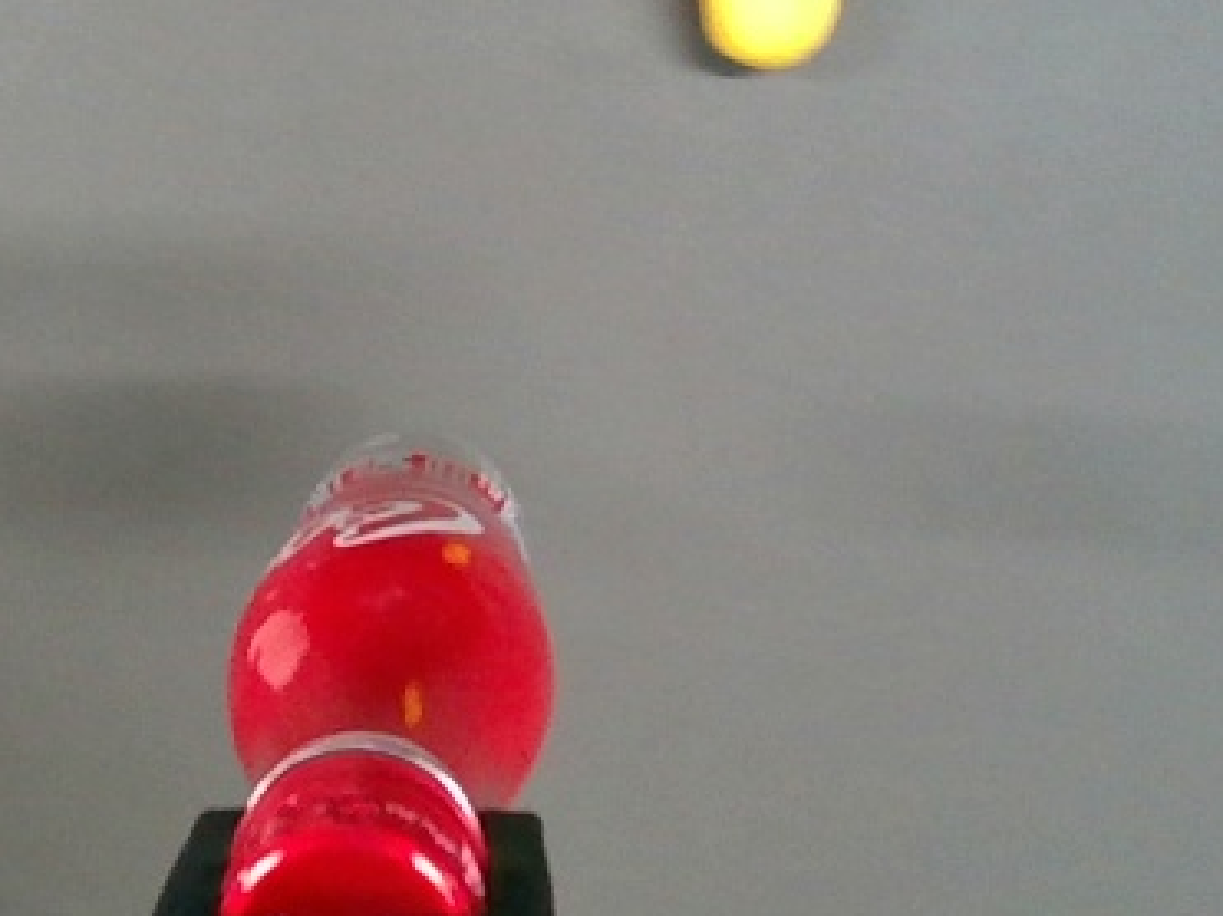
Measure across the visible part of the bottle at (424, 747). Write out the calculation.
Actual size ≈ 4.3 cm
Edges: (235, 740), (535, 752)
Size in pixels = √((535 − 235)² + (752 − 740)²) = 300 px
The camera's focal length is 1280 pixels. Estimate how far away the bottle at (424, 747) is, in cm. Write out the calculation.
Depth = focal length × actual size / size in pixels = 1280 × 4.3 / 300 = 18.3 cm
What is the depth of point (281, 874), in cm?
12.3
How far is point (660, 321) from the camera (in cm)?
52.0
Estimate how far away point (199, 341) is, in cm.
53.1
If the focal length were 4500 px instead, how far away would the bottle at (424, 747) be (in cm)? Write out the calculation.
Depth = focal length × actual size / size in pixels = 4500 × 4.3 / 300 = 64.5 cm
